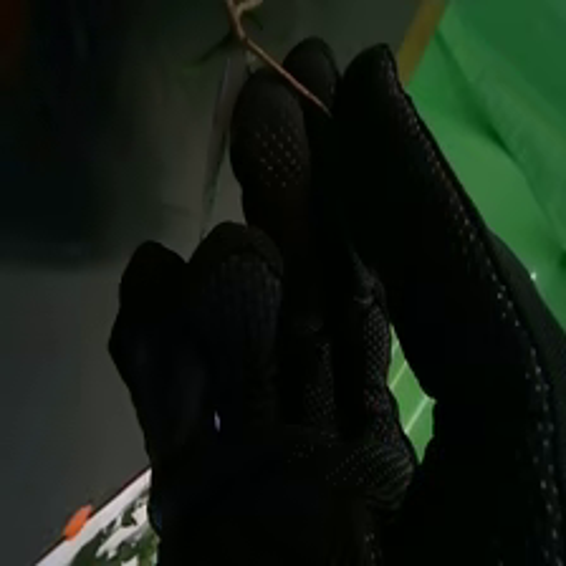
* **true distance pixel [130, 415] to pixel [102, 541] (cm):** 9.6
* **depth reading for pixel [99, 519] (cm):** 21.1
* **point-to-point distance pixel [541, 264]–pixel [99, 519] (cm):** 142.6
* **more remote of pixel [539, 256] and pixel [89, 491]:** pixel [539, 256]
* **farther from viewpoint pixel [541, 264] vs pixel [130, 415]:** pixel [541, 264]
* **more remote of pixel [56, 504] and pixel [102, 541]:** pixel [102, 541]
